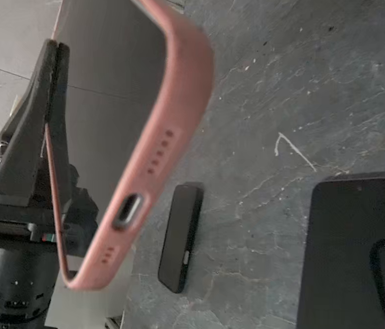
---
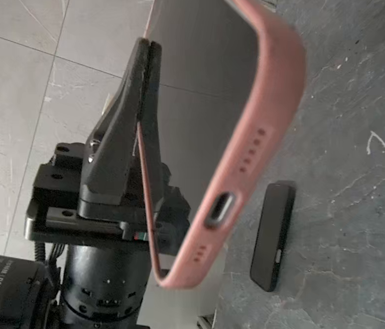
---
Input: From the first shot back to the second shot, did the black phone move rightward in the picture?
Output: Yes.
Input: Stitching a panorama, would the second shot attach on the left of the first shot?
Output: Yes.
